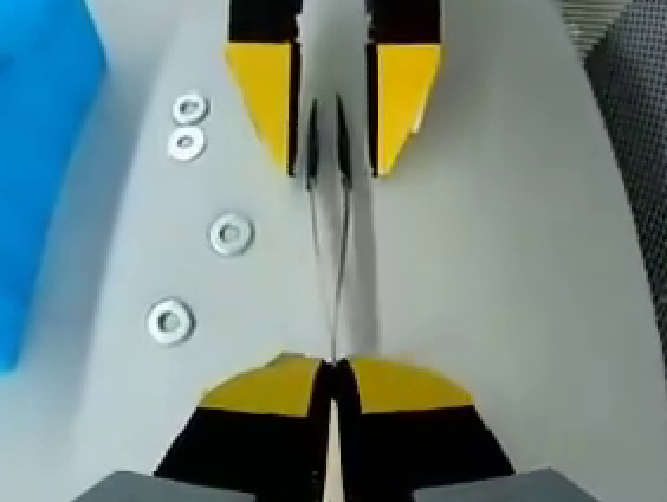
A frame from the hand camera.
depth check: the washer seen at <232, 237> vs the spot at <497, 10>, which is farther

the spot at <497, 10>

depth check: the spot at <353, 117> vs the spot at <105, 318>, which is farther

the spot at <353, 117>

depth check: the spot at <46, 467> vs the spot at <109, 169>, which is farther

the spot at <109, 169>

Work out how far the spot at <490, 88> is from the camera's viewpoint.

It's roughly 19.5 cm from the lens.

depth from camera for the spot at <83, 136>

About 18.8 cm from the camera.

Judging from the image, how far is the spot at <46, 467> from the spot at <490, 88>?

They're about 22.3 cm apart.

